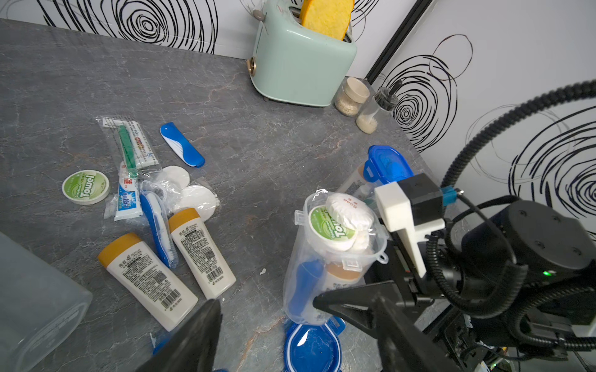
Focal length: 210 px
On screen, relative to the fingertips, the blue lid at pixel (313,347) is lower.
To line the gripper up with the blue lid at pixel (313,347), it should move 0.024 meters to the right and 0.233 meters down.
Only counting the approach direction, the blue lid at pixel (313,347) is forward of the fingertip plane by 0.104 meters.
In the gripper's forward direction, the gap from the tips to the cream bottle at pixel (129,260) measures 0.119 meters.
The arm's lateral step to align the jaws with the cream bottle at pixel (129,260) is 0.194 meters to the left.
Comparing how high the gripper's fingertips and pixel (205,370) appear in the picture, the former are higher.
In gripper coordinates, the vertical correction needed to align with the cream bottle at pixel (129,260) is 0.091 meters down.
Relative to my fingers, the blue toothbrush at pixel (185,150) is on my left.
